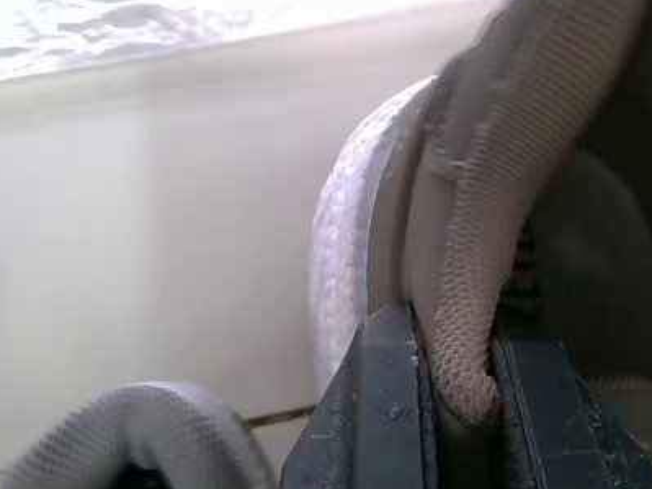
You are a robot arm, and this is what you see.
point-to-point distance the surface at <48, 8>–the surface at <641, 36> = 7.7 in
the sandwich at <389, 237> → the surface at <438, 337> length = No sandwich in view
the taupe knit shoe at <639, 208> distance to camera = 4.1 in
